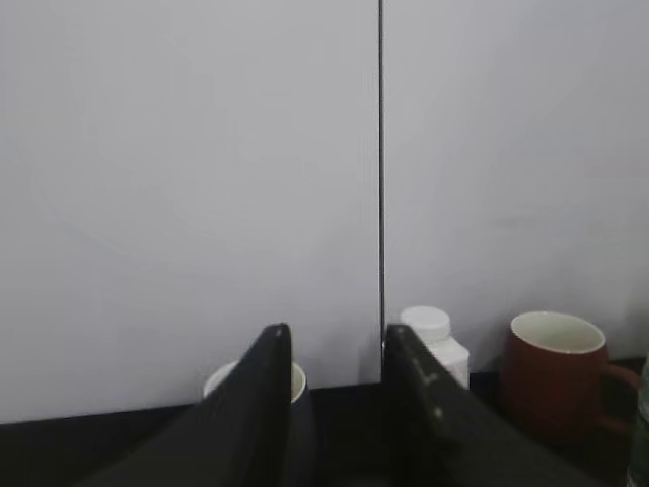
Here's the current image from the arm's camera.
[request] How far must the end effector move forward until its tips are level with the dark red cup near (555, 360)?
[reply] 26 centimeters
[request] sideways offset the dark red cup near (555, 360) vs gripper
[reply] 19 centimeters to the right
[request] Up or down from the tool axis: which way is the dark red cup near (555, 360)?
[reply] down
